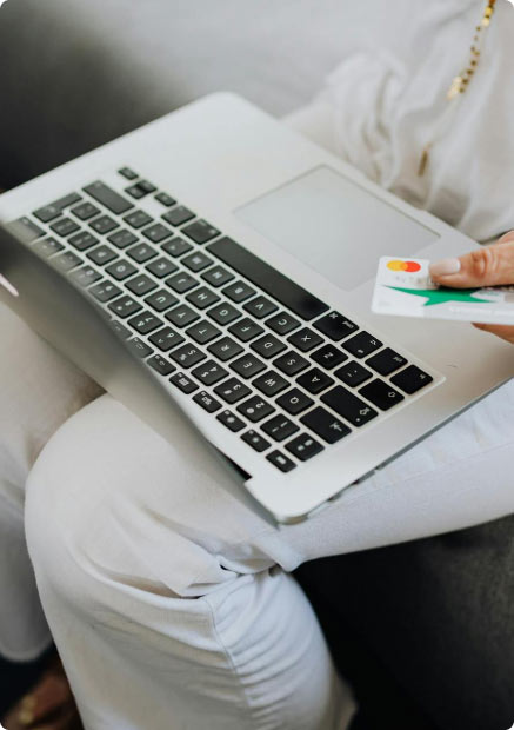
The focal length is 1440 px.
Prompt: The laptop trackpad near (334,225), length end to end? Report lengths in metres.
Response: Roughly 0.121 m at its longest.

